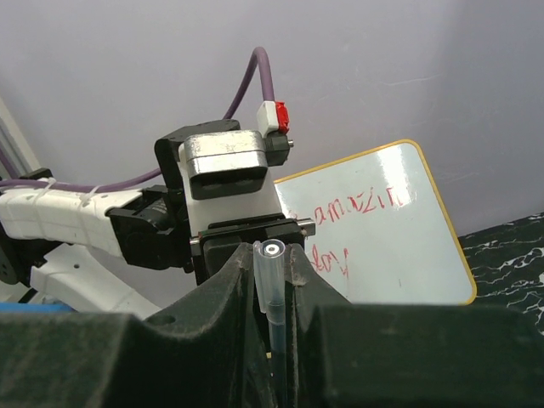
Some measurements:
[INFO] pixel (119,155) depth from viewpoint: 68.0 cm.
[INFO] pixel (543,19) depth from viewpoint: 62.1 cm.
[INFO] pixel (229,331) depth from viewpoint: 7.6 cm.
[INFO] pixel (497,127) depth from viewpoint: 68.7 cm.
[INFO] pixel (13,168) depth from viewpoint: 65.7 cm.
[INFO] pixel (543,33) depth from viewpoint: 62.9 cm.
